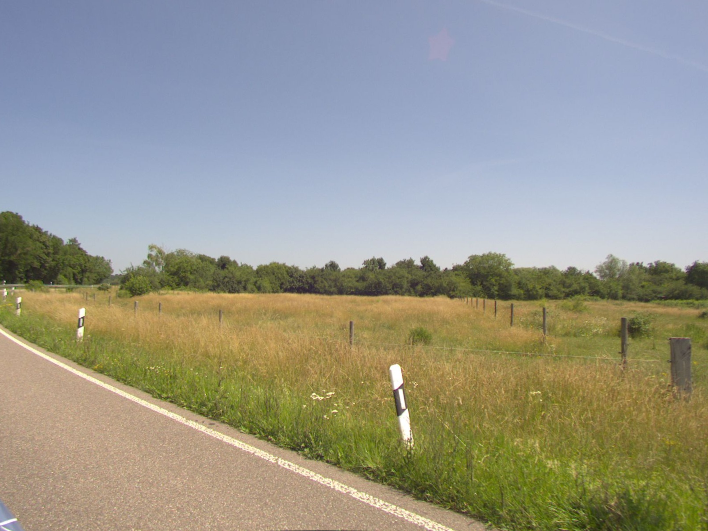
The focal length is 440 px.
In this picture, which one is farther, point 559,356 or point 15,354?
point 559,356

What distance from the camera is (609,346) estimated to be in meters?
20.4

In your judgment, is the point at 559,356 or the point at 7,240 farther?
the point at 7,240

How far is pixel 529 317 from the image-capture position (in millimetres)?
31949

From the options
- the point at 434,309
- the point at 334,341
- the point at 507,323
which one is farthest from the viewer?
the point at 434,309

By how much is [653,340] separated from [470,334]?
7642 millimetres

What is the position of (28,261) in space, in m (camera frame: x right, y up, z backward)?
(-54.83, 0.60, -70.80)

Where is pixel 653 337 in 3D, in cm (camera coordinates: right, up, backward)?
(1550, -364, -2412)

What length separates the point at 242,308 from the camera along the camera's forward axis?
122ft

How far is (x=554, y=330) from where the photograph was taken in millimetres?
26880

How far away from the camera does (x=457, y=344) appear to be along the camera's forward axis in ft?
70.0

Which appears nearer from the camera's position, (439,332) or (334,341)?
(334,341)

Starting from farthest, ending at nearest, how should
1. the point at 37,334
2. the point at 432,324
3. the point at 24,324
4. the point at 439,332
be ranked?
the point at 432,324 > the point at 439,332 > the point at 24,324 > the point at 37,334

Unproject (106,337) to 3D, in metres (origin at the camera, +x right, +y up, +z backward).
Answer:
(-7.74, -2.21, -13.33)

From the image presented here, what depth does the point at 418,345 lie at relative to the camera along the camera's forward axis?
60.9ft

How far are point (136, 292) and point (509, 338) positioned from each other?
5457 cm

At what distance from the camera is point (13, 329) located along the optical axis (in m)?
13.1

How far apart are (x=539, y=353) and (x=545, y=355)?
0.89ft

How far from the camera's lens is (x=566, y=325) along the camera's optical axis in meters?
27.5

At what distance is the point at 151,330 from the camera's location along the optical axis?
11.9 metres

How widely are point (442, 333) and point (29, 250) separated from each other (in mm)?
74890

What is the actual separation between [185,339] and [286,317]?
61.1ft

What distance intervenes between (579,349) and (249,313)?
2081 cm
